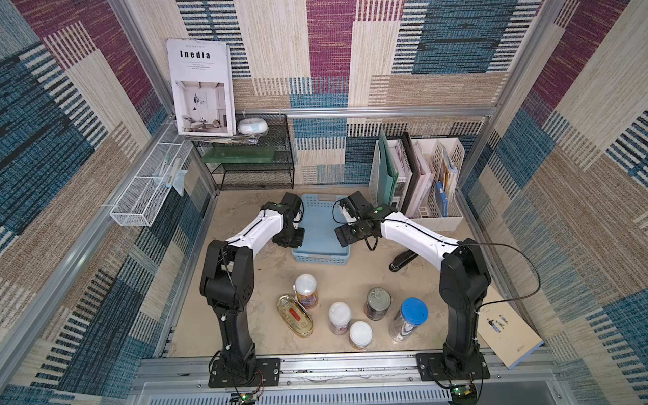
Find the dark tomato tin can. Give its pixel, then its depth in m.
(379, 300), 0.784 m
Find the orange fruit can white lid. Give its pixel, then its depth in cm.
(361, 332), 75.9 cm
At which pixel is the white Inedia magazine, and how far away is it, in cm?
(204, 97), 79.4 cm
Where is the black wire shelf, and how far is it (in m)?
(256, 158), 0.957 m
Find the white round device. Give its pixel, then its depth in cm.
(248, 126), 87.8 cm
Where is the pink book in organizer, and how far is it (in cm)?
(420, 198), 99.1 cm
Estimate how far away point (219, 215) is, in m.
1.135
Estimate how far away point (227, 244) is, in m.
0.537
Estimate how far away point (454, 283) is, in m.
0.497
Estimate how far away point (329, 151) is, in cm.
112.4
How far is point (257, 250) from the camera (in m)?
0.589
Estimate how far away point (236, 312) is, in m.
0.534
